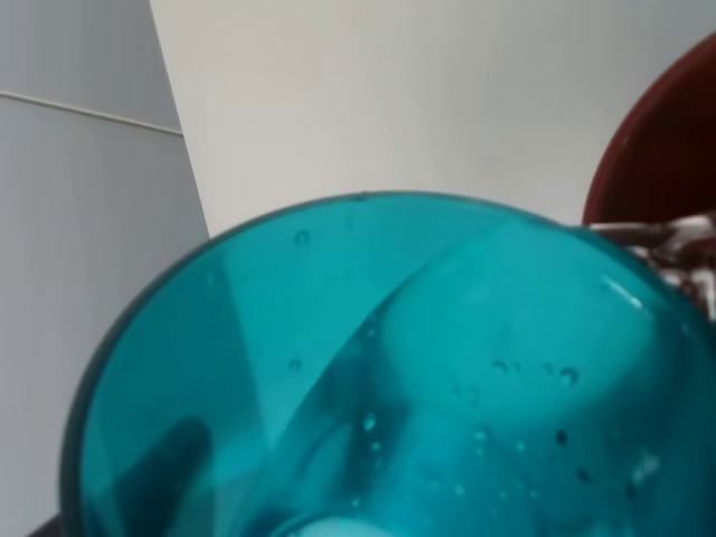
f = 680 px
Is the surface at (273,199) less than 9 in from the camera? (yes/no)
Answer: No
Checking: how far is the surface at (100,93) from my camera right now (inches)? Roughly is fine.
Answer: 21 in
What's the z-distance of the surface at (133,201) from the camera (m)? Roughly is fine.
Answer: 0.54 m
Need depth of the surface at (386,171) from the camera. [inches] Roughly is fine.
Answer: 12 in
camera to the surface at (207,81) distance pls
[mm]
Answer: 434 mm
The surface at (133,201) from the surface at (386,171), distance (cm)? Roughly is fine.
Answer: 30 cm
